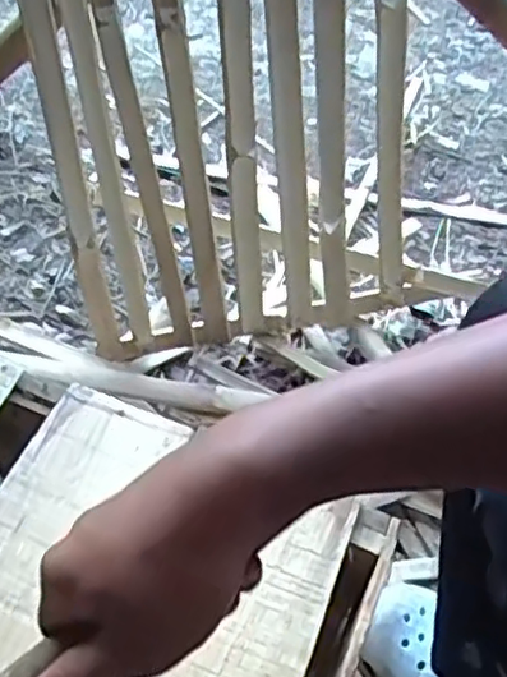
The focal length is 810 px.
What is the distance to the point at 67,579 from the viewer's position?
1.083ft

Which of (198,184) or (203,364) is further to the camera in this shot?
(203,364)

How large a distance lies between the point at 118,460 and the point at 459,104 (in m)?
1.115

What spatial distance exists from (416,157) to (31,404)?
3.067 feet

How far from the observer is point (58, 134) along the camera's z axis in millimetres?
816

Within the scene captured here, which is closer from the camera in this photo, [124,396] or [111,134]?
[111,134]

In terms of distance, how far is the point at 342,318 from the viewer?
1008 mm

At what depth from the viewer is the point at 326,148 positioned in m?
0.860

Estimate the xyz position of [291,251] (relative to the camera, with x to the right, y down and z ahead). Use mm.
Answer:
(44, -102, 945)

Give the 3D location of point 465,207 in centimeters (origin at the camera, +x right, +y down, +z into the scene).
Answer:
(32.3, -20.0, 124.2)

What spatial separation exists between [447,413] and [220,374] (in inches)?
24.60

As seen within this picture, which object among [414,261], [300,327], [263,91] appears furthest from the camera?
[414,261]

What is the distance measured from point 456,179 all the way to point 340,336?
41.5cm

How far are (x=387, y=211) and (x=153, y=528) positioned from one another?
69.4 centimetres

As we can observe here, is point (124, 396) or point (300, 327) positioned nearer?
point (124, 396)

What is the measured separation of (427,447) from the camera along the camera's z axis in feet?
1.108

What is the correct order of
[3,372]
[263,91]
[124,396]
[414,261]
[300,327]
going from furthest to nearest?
[414,261] → [300,327] → [124,396] → [263,91] → [3,372]

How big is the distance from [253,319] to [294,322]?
0.172ft

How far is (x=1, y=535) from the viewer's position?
48.1 centimetres

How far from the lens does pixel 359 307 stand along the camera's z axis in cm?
99.6

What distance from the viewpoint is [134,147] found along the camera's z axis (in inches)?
32.78

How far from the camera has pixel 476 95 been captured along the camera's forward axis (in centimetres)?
143.9

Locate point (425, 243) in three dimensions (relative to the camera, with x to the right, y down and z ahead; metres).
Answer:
(0.253, -0.140, 1.197)
